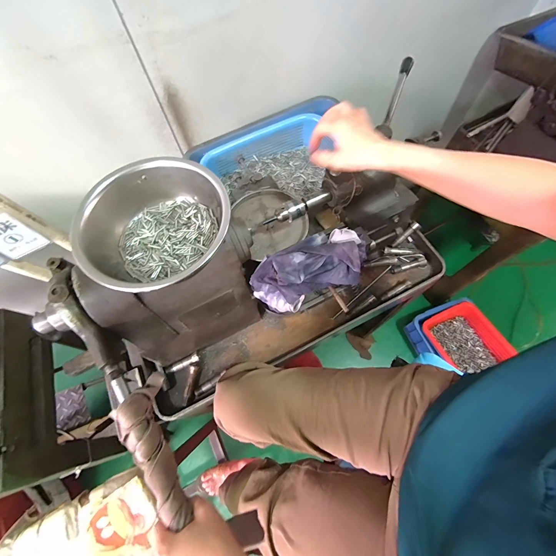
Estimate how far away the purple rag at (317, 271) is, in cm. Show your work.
Edges: (253, 295), (369, 242)
Physical size ≈ 19.6 cm
Size in pixels = √((369 - 253)² + (295 - 242)²) = 128 px
Focal length ≈ 280 px
Depth = focal length · physical size / size in pixels = 280 · 19.6 / 128 = 42.9 cm
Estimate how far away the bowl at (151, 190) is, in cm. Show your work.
Edges: (71, 225), (229, 224)
Physical size ≈ 20.2 cm
Size in pixels = √((229 - 71)² + (225 - 224)²) = 158 px
Depth = focal length · physical size / size in pixels = 280 · 20.2 / 158 = 35.8 cm
